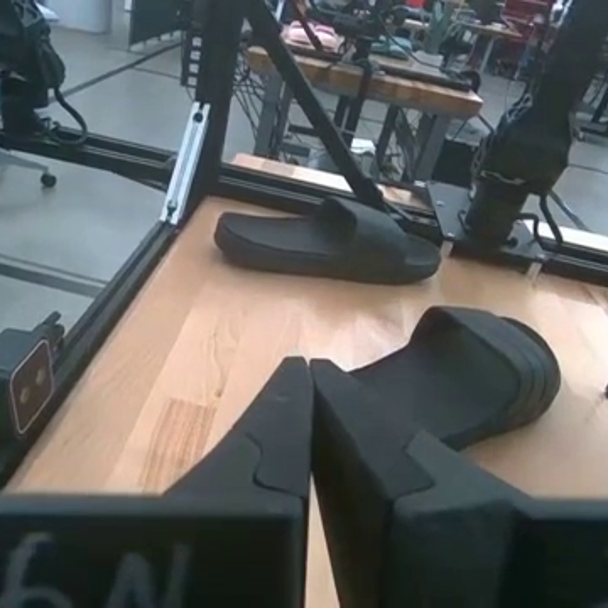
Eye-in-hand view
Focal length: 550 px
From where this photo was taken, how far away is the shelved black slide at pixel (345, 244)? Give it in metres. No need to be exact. about 0.54 meters
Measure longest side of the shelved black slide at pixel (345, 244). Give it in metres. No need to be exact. about 0.24 meters
